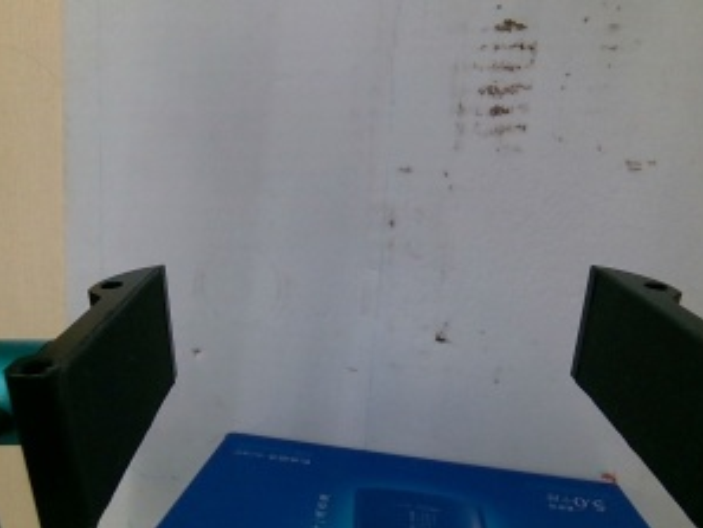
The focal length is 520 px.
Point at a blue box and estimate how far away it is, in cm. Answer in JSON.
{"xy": [289, 503], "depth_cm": 26.6}
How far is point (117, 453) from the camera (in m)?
0.08
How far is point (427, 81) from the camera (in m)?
0.29
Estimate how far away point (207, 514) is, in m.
0.25
